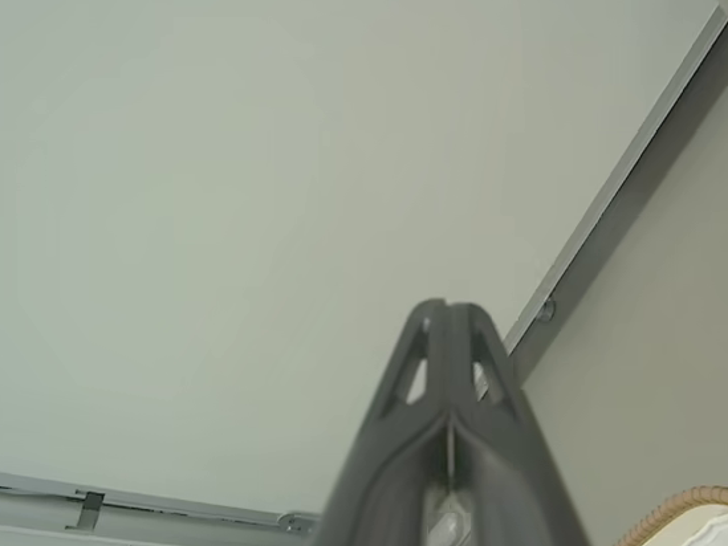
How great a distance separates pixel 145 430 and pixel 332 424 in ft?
0.731

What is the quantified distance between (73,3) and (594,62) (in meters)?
0.462

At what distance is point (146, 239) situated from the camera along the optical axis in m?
0.668

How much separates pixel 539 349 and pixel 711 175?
32.2 centimetres

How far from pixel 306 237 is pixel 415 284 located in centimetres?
13.5

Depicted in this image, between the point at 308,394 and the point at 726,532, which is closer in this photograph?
the point at 726,532

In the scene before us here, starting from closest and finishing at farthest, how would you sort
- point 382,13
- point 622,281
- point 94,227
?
point 382,13 → point 94,227 → point 622,281

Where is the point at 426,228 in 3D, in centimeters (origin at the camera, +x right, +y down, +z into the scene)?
(6.8, -4.7, 69.2)

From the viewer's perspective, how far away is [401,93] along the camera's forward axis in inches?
24.02

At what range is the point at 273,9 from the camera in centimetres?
56.3

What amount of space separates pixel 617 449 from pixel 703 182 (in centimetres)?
29.8

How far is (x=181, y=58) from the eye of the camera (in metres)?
0.577

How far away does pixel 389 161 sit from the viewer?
0.647 metres

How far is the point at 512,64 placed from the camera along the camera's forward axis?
23.81 inches

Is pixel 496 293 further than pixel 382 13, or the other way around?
pixel 496 293

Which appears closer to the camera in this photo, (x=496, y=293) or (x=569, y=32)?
(x=569, y=32)

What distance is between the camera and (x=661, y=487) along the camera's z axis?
600 millimetres

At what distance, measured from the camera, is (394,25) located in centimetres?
57.8

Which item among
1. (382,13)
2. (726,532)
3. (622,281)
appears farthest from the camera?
(622,281)

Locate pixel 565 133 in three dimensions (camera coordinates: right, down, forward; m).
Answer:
(0.206, -0.143, 0.648)

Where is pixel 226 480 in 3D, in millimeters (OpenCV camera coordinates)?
(-177, 271, 869)

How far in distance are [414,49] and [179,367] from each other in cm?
43.6

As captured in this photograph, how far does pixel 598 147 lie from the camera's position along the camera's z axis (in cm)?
66.0
